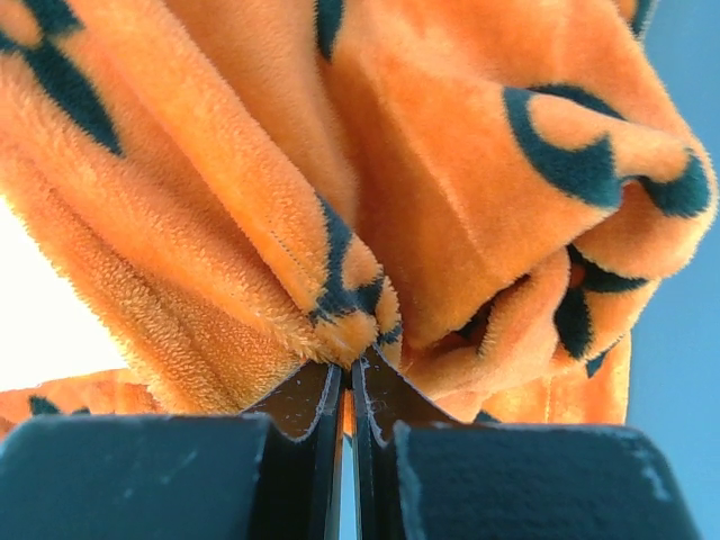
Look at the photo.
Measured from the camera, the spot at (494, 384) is 13.5 centimetres away.
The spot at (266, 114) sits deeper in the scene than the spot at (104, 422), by 8.0 centimetres.
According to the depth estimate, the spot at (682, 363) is 19.9 centimetres from the camera.
